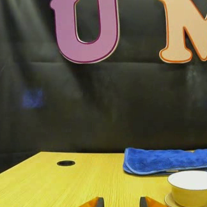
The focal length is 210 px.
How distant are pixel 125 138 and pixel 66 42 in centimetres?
41.8

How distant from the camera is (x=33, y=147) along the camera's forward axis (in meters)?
0.689

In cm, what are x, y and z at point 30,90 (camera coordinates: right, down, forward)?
(-25.7, -5.3, 68.3)

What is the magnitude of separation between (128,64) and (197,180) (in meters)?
0.471

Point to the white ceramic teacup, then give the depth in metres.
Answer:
(195, 188), 0.240 metres

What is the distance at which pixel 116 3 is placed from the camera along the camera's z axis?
20.98 inches

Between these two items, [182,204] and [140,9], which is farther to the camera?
[140,9]

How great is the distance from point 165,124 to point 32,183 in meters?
0.453

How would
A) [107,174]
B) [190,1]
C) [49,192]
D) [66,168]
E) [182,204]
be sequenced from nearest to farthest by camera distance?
1. [182,204]
2. [49,192]
3. [107,174]
4. [66,168]
5. [190,1]

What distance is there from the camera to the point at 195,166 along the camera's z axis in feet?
1.339

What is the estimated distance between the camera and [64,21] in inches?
25.63

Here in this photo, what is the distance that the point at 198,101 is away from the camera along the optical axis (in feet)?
2.051

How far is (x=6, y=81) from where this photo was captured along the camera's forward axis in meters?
0.666

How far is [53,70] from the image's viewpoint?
676 mm

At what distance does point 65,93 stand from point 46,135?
0.591 feet

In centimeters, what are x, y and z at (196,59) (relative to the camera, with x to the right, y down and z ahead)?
(30.6, -17.0, 61.7)

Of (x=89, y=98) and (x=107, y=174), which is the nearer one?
(x=107, y=174)

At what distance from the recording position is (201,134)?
2.073 feet
